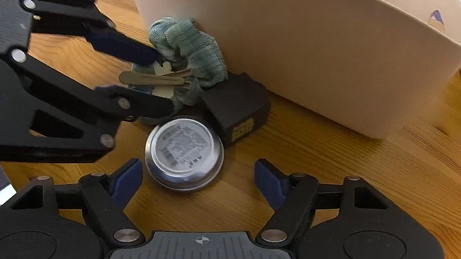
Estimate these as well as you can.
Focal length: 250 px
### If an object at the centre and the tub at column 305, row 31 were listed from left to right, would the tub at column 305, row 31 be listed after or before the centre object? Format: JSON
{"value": "after"}

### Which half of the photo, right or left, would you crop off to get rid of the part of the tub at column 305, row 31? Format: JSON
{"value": "right"}

